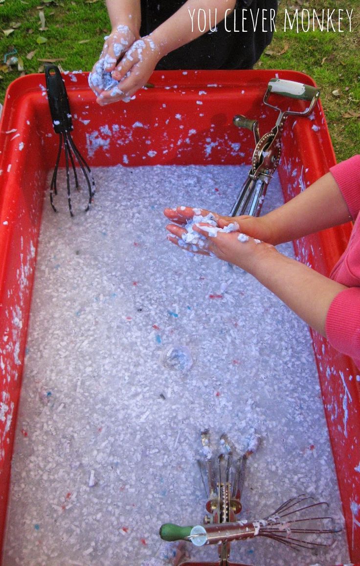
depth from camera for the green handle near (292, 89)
roughly 86.8 cm
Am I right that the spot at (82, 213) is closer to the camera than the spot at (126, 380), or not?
no
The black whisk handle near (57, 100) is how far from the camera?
roughly 87.7 cm
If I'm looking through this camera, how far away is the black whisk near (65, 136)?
roughly 91.4 cm
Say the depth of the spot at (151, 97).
roughly 90.6 cm
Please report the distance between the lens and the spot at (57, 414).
roughly 78.6 cm
